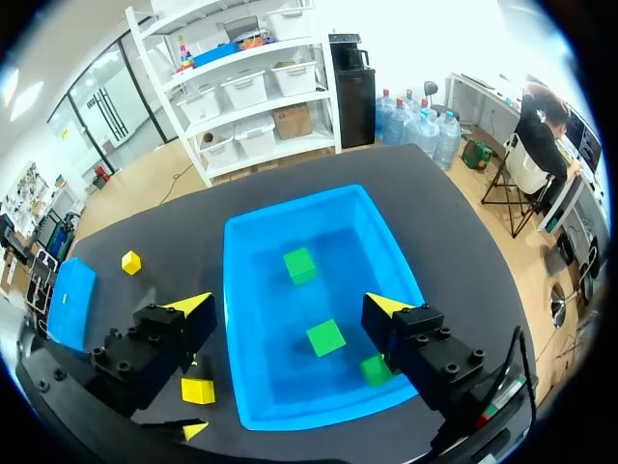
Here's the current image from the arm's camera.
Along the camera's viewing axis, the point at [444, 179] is 30.3 cm out.
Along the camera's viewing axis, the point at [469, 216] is 24.7 cm out.
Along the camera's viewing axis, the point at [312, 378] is 17.1 cm out.
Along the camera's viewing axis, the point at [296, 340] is 20.0 cm out.
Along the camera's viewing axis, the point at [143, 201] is 183.5 cm out.
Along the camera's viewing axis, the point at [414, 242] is 24.8 cm out.
